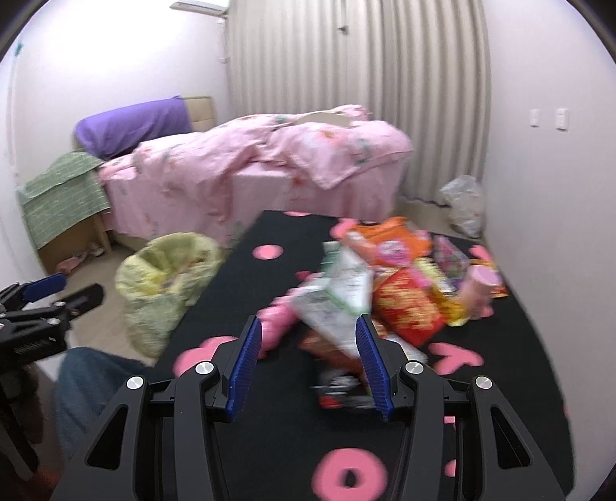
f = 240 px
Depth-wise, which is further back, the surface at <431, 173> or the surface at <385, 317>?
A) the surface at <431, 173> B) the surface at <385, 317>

A

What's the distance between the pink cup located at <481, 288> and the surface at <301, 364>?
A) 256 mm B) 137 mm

A

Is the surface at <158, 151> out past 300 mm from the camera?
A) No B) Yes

B

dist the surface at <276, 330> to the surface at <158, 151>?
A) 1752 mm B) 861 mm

B

